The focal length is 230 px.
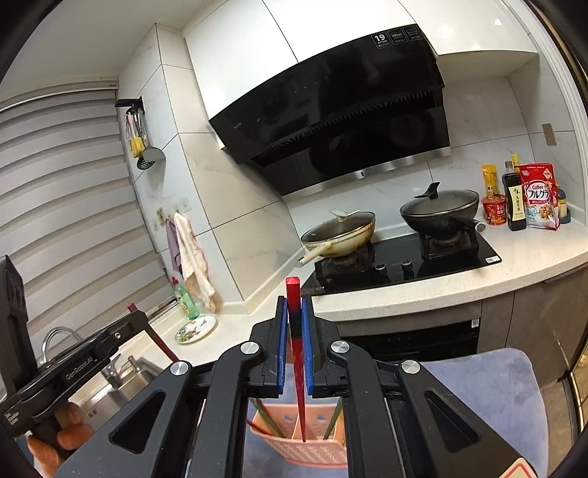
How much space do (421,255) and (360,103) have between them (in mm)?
585

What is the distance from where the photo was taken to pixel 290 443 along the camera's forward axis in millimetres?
229

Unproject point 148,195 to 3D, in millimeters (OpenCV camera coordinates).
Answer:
(-700, -245, 900)

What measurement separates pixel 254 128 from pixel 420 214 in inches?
27.11

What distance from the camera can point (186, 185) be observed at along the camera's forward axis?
2.503 ft

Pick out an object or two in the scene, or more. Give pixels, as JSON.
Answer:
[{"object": "pink basket", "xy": [316, 454]}, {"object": "red chopstick", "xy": [300, 386]}, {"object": "grey-blue cloth", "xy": [507, 397]}]

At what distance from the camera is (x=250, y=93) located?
0.694m

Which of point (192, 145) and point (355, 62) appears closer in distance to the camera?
point (355, 62)

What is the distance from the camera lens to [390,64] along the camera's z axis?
0.506m

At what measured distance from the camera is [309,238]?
35.09 inches

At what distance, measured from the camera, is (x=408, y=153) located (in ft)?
2.783

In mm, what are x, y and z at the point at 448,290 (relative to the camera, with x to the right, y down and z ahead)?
(421, 119, 517)

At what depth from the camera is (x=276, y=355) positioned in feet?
0.252

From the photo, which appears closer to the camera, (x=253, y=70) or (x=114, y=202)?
(x=253, y=70)

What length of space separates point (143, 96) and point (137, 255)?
77.5cm

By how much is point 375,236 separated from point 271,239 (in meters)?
0.517

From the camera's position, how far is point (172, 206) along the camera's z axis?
2.765ft
